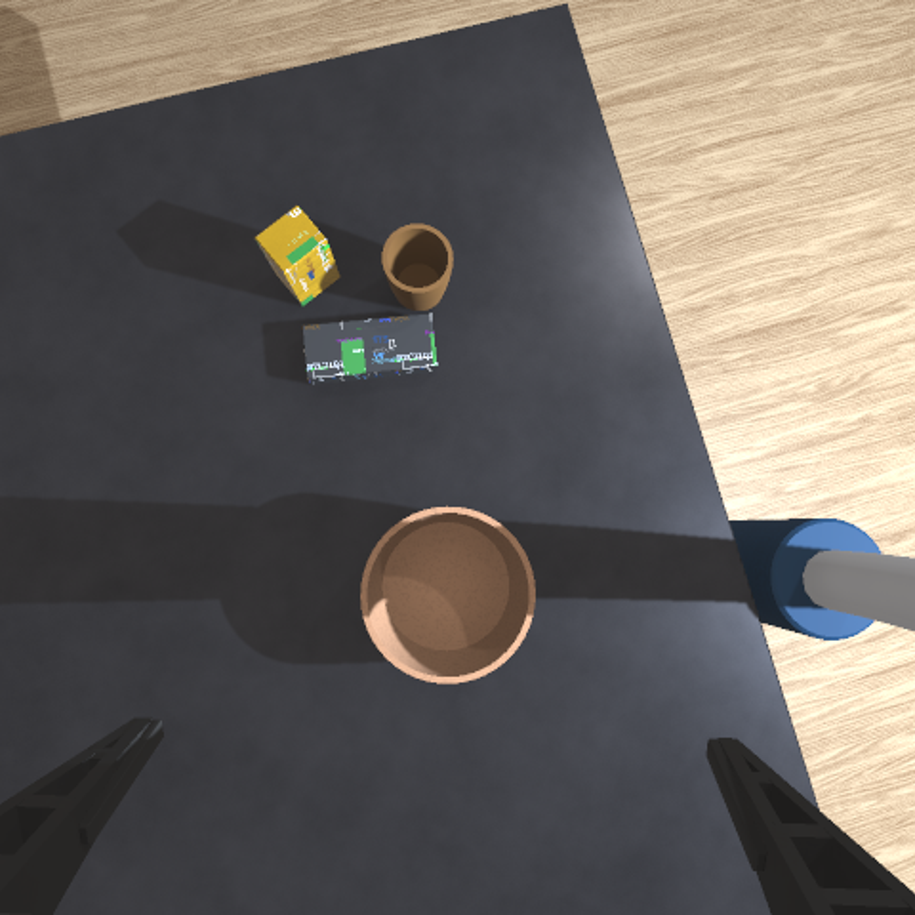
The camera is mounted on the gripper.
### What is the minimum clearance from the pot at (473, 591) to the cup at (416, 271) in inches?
5.8

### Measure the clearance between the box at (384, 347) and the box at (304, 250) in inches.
0.8

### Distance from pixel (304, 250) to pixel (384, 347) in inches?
3.5

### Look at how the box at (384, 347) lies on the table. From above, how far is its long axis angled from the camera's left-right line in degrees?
6

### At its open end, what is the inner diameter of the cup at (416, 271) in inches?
1.7

